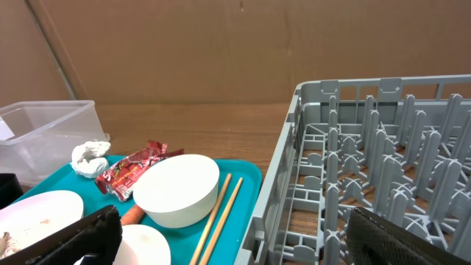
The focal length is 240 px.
Q: I'm curious how wide the bowl at pixel [175, 190] is. In cm, please.
A: Approximately 11.2cm.
Q: From this vantage point, how far off is the carrot (cm)?
A: Approximately 31.9cm.
Q: How far from the camera would you say the bowl at pixel [175, 190] is (cm)?
A: Approximately 32.9cm.
Q: Taking depth into account, what's the distance between the carrot at pixel [131, 218] and the bowl at pixel [175, 190] (cm)?
A: Approximately 6.8cm.
